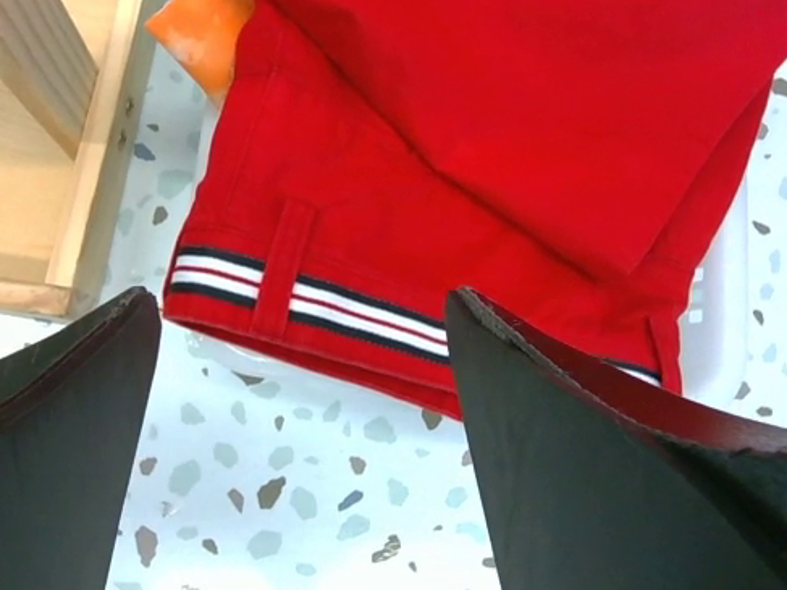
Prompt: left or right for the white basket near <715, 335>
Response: right

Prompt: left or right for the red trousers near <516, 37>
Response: right

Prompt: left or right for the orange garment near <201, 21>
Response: left

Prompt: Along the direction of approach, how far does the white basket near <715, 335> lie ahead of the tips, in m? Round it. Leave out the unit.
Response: 0.07

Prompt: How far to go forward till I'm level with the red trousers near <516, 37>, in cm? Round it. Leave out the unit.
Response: 15

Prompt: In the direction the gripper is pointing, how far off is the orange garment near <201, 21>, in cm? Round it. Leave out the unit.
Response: 15

